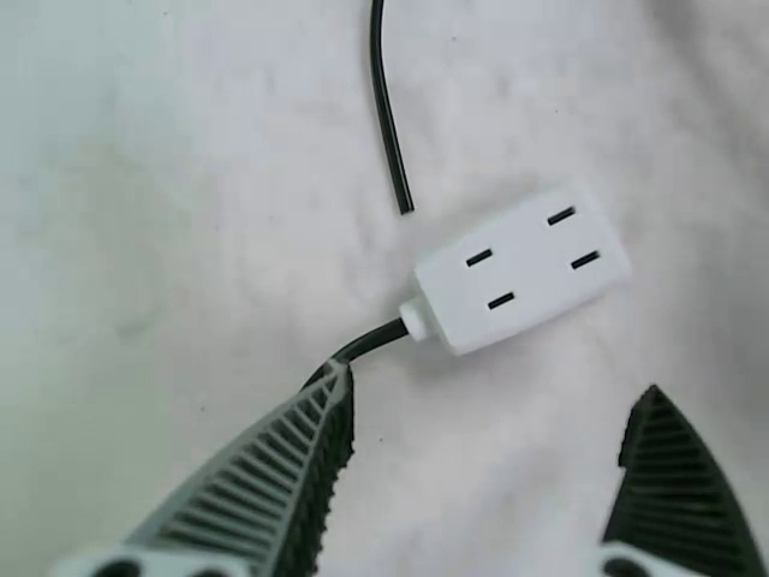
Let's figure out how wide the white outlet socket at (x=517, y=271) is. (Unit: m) 0.028 m.
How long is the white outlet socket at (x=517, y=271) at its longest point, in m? 0.056 m.
